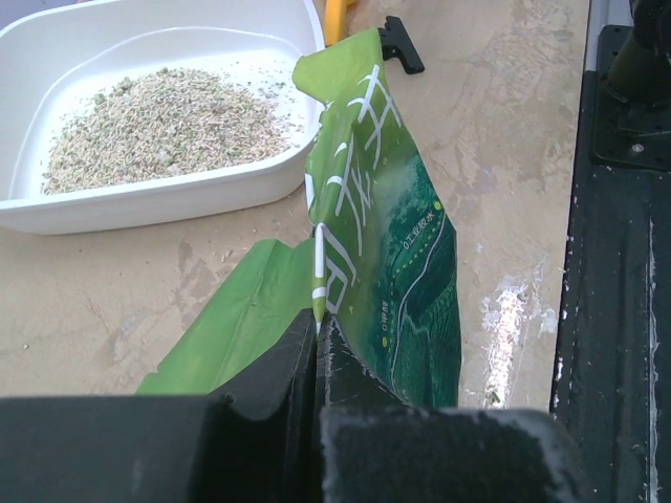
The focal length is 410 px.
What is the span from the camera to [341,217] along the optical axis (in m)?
0.155

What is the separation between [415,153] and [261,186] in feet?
0.546

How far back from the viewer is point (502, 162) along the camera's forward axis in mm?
397

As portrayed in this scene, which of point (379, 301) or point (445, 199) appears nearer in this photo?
point (379, 301)

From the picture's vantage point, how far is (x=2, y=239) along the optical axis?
1.339 ft

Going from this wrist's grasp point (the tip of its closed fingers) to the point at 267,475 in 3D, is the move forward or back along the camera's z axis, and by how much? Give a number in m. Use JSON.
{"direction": "back", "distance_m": 0.095}

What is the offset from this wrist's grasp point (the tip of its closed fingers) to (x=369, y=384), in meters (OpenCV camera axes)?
(0.014, 0.002, -0.064)

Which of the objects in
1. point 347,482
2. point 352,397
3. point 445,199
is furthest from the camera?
point 445,199

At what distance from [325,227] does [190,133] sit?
33.7 centimetres

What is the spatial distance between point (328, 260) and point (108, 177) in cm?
37.3

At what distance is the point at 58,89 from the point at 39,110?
38mm

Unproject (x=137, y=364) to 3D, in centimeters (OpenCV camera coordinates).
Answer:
(-16.9, 9.1, 33.6)

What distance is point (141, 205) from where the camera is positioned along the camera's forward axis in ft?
1.140

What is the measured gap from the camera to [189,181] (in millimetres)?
316

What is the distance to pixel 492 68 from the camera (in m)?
0.458

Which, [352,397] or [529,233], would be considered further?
[529,233]

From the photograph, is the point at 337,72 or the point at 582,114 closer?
the point at 337,72

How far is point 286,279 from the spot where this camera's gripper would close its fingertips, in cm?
4.5

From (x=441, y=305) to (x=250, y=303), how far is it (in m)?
0.119

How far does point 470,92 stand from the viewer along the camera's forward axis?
0.444m

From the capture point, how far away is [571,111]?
420 millimetres

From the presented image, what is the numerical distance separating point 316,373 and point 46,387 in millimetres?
350

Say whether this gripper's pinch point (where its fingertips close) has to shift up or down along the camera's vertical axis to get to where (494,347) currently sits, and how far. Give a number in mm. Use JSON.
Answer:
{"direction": "down", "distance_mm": 48}

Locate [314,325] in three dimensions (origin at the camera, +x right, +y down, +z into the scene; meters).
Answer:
(-0.009, 0.022, 0.128)

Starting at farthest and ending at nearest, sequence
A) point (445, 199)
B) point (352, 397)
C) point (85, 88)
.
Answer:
point (85, 88), point (445, 199), point (352, 397)

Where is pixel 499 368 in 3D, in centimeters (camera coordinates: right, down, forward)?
(12.0, 8.6, 31.0)

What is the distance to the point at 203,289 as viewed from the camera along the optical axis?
0.362 metres
